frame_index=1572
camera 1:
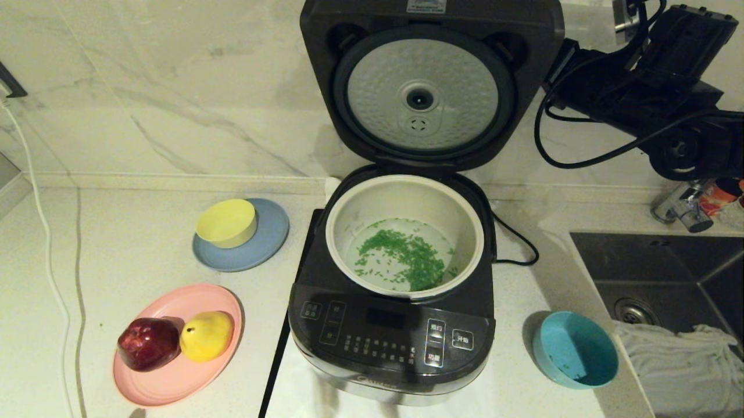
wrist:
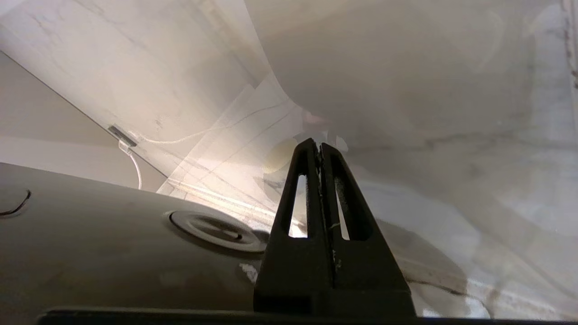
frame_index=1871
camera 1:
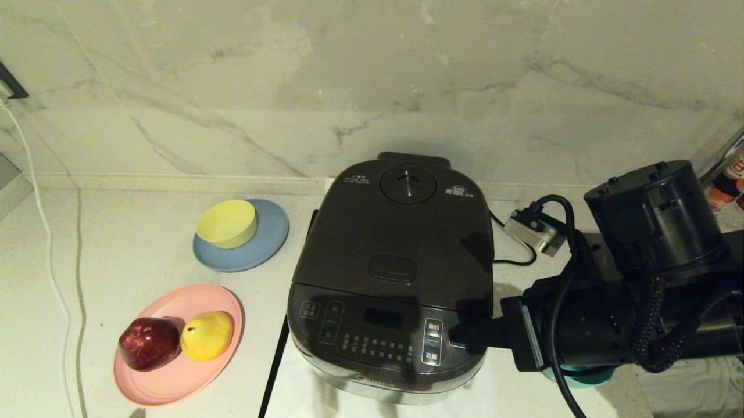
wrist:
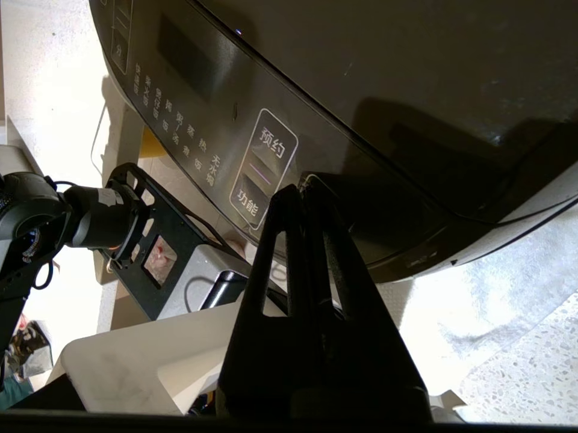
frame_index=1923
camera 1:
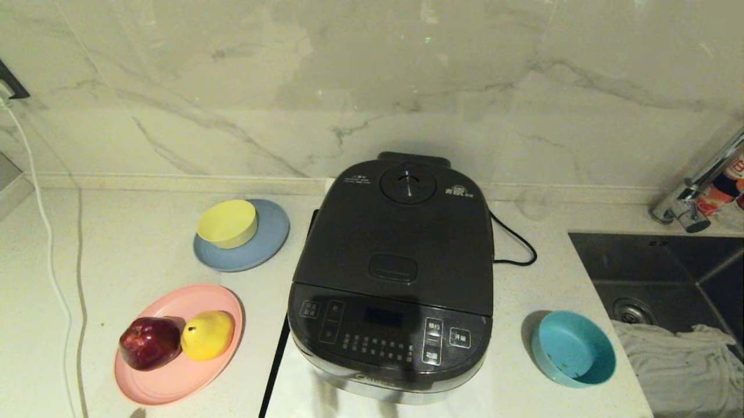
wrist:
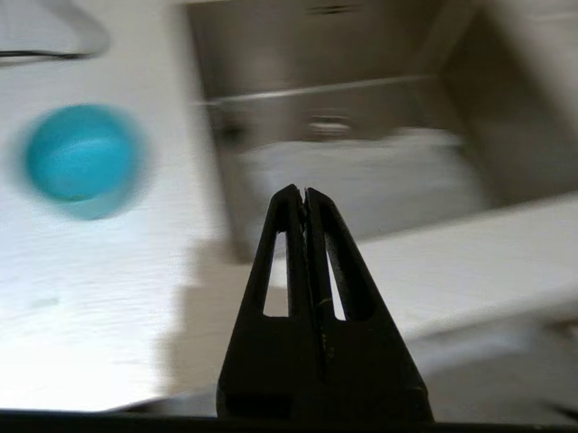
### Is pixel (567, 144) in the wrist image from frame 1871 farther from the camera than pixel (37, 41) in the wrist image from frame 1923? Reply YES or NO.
NO

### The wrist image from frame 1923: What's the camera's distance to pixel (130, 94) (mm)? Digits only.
458

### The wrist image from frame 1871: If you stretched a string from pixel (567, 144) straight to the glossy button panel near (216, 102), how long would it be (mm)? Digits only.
103

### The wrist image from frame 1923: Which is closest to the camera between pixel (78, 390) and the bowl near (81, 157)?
pixel (78, 390)

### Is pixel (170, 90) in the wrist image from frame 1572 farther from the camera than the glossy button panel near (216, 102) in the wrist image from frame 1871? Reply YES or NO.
YES

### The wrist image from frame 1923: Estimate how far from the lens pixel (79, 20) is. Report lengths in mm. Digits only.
498

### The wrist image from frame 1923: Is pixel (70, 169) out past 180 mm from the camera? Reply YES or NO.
YES

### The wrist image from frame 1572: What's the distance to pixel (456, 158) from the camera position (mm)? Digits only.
169

